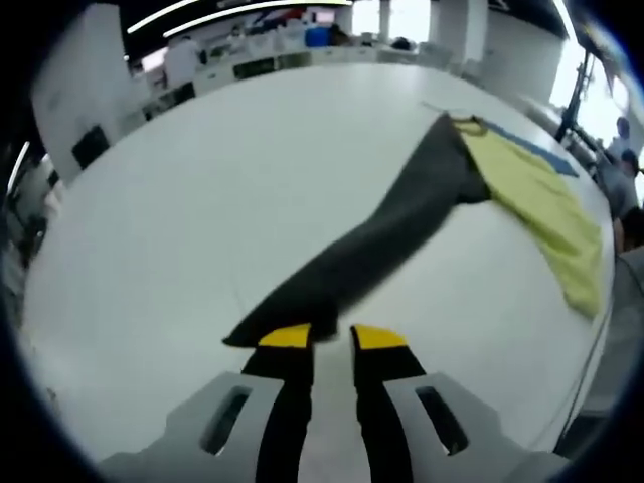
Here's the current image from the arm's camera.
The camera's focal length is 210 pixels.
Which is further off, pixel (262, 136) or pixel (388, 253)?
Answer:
Pixel (262, 136) is deeper.
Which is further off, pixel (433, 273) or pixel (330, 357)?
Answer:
Pixel (433, 273) is deeper.
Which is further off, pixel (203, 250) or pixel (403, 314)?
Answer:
Pixel (203, 250) is deeper.
